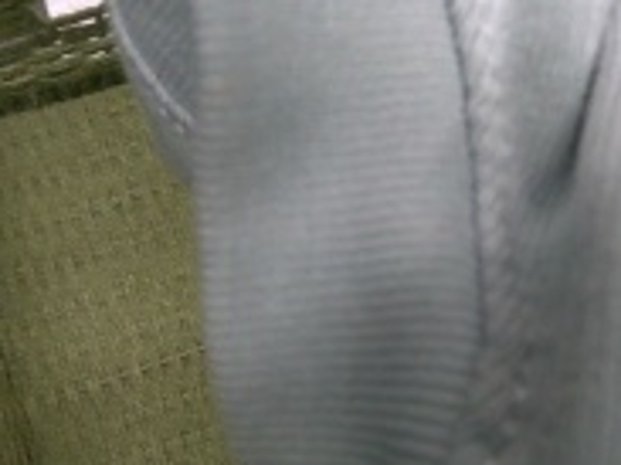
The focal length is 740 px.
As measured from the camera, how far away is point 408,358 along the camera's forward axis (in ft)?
0.217

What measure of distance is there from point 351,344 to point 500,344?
1.4cm

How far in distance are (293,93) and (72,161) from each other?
1.372 ft

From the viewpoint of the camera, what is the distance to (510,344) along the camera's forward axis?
0.063m

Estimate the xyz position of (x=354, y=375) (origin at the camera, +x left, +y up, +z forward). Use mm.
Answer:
(-4, -13, 68)

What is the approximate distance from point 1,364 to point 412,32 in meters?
0.424

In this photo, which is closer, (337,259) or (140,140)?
(337,259)

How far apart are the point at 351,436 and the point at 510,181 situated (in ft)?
0.091

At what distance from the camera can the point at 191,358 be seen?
1.440 feet

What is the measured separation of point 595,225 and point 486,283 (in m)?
0.011

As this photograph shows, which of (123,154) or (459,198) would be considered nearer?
(459,198)

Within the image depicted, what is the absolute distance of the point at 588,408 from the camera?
2.28 inches

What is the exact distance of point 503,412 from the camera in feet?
0.204

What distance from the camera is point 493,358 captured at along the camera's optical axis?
0.209 ft

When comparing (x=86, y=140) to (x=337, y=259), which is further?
(x=86, y=140)

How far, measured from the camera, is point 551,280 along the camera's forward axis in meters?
0.064

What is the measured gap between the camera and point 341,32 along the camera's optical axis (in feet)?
0.236

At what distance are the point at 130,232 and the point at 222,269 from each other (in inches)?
15.51

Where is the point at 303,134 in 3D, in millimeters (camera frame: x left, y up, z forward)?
(0, 9, 72)

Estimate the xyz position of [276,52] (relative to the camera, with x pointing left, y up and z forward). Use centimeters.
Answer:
(0.3, 1.7, 7.3)

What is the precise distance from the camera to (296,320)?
0.231 ft
